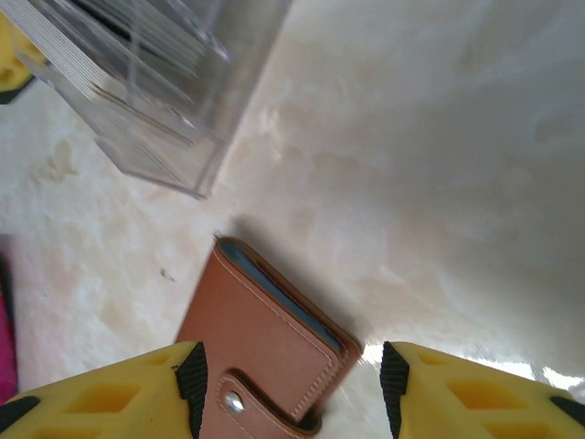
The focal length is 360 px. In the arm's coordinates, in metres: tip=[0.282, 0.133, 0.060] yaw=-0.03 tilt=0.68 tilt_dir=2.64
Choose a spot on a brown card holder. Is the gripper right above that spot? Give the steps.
Brown card holder: pixel (279, 356)
Where the gripper would land: (373, 300)
Error right in the image ≈ -0.032 m
Error up in the image ≈ -0.027 m
Image right, in the arm's axes = (cos(yaw), sin(yaw)) = (cos(-0.03), sin(-0.03)) = (1.000, -0.030)
Image up, in the arm's axes = (-sin(yaw), cos(yaw)) = (0.030, 1.000)
Move = error right × image right + error up × image up = -0.032 × (1.000, -0.030) + (-0.027) × (0.030, 1.000) = (-0.033, -0.026) m
New position = tip + move = (0.282, 0.133) + (-0.033, -0.026) = (0.249, 0.107) m
Distance to move = √((-0.033)² + (-0.026)²) = 0.042 m
Lined up (within 0.02 m)? 0.042 ≥ 0.02, so no
